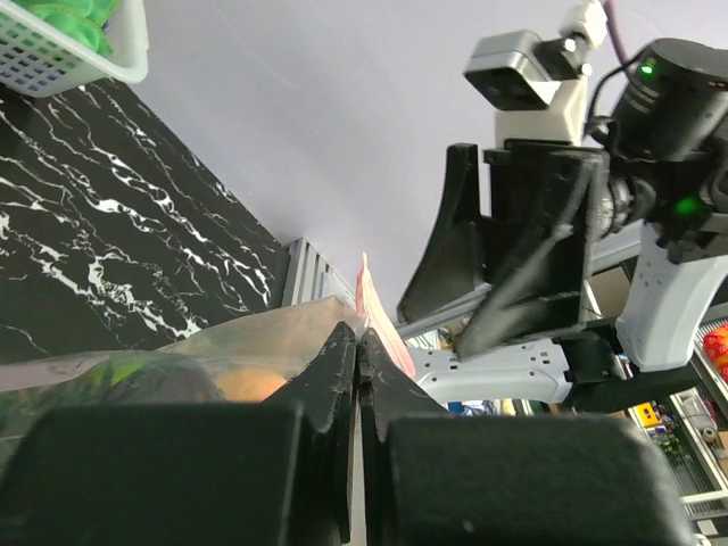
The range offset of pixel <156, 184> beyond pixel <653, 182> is 21.3 centimetres.
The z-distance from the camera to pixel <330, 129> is 64.3 centimetres.
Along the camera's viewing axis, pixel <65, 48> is 33.5 centimetres out.
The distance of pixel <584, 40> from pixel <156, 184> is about 45.5 centimetres.
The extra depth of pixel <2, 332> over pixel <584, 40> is 8.4 centimetres.
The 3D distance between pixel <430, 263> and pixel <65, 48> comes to 32.1 centimetres.
